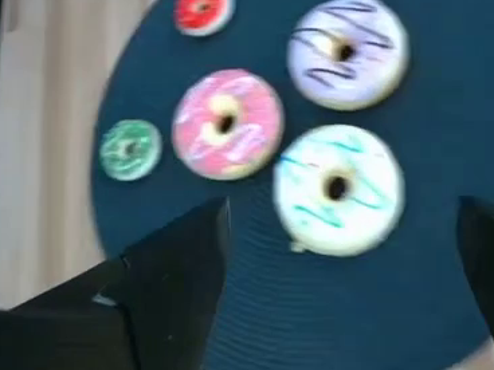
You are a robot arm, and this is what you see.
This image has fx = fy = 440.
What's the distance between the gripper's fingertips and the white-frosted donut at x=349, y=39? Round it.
22 centimeters
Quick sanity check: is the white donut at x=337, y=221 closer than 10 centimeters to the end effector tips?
No
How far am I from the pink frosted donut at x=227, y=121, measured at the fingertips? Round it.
23 centimeters
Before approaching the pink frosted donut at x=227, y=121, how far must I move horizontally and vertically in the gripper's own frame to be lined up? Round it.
Left: 7 centimeters, down: 4 centimeters
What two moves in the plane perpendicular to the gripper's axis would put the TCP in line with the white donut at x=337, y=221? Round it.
Right: 1 centimeter, down: 8 centimeters
